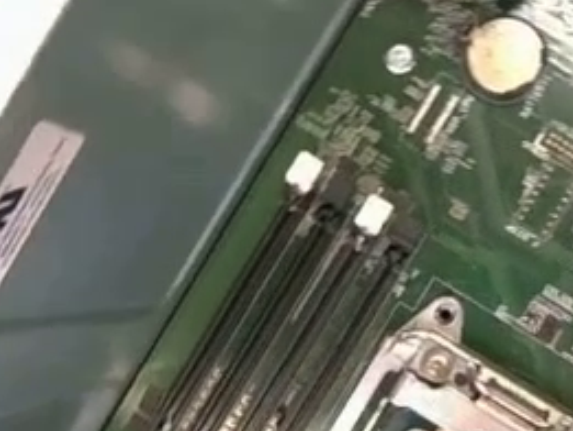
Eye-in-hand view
Depth check: which is nearer the camera, the surface at (58, 64) or the surface at (567, 89)? Reply in plain English. The nearer one is the surface at (58, 64).
What is the distance between the camera and the surface at (203, 64)? Reply in plain English. About 0.171 m.
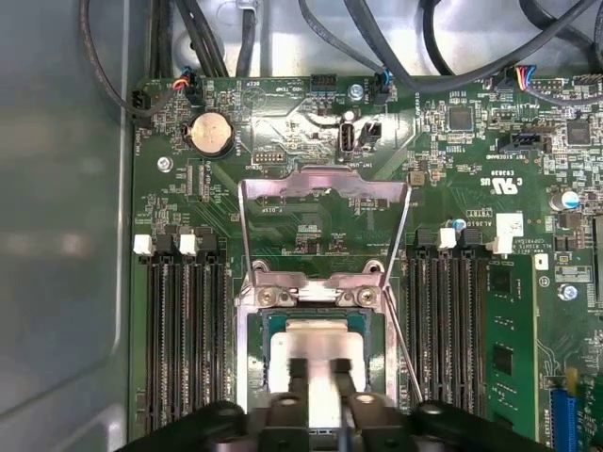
What is the distance between the camera and the surface at (423, 24)? Reply in plain English. About 0.193 m.
